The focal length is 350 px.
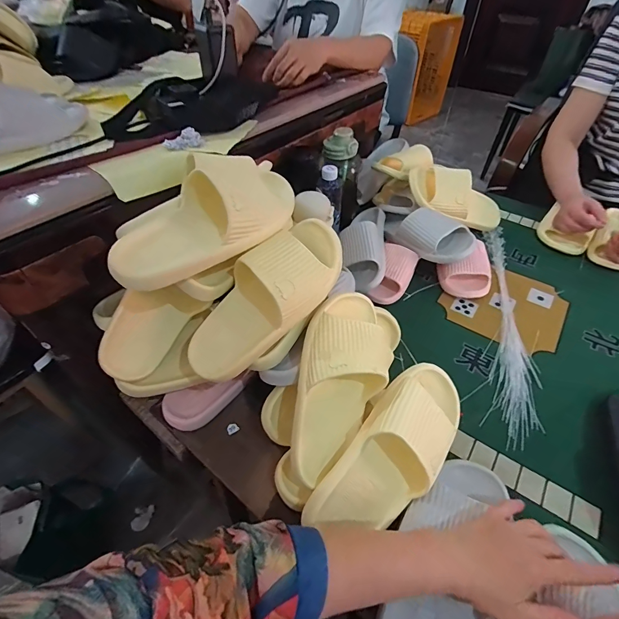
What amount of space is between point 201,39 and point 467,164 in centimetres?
235.0

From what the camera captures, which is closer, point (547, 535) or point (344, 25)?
point (547, 535)

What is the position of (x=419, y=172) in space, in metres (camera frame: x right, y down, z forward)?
(0.257, -0.320, 0.806)

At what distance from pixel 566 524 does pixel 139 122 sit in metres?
0.87

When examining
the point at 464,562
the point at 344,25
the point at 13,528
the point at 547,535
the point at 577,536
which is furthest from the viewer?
the point at 344,25

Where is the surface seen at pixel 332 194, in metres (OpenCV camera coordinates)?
(0.050, -0.245, 0.738)

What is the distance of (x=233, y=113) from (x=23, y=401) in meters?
0.96

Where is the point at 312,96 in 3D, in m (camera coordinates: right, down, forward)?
(0.007, -0.494, 0.802)

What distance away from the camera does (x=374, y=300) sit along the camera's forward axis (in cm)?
67.2

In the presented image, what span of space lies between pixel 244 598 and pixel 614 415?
1.745 ft

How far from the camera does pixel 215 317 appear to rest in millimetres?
455

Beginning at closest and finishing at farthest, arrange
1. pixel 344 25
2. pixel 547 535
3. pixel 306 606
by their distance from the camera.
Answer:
pixel 306 606
pixel 547 535
pixel 344 25

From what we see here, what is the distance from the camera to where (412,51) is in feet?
4.38

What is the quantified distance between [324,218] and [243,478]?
16.89 inches

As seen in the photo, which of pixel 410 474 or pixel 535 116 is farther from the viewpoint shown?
pixel 535 116

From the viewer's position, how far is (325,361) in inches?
16.53

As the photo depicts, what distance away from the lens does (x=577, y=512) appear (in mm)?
430

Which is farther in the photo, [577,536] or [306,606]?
[577,536]

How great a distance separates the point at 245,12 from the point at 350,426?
1431 millimetres

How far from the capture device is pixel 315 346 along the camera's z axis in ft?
1.42

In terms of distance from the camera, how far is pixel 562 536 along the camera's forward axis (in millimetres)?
383

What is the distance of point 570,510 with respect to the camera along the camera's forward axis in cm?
43.2

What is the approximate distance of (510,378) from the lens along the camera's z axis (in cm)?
56.5
